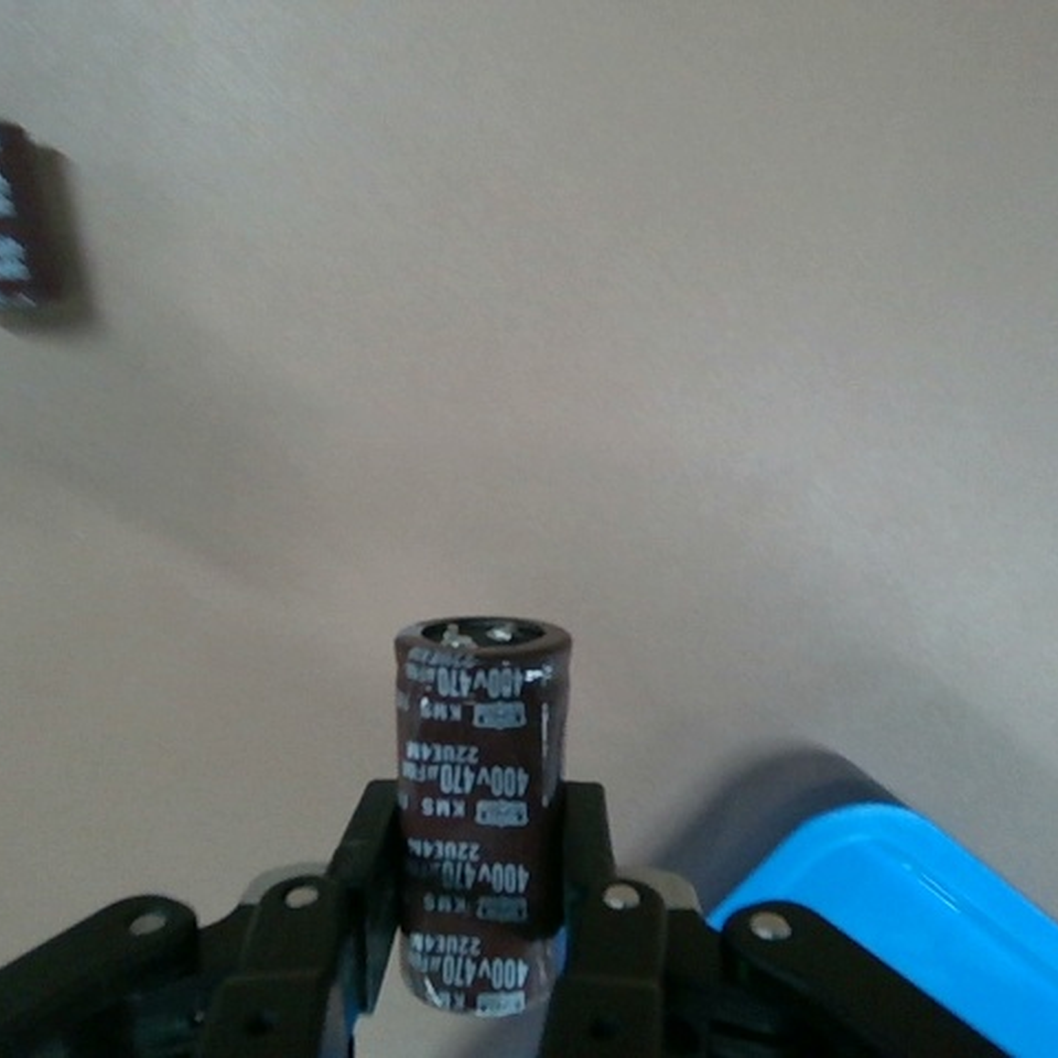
The dark brown electrolytic capacitor at (477, 761) vs the bright-blue tray at (968, 937), which is nearer the lens? Answer: The dark brown electrolytic capacitor.
Would the dark brown electrolytic capacitor at (477, 761) make it through a 1 centimetre-wide passage? (Y/N) Answer: N.
What is the length of the dark brown electrolytic capacitor at (477, 761) at its widest or tallest, whichever is longer (centimetres)? Spell it out. Answer: Six centimetres.
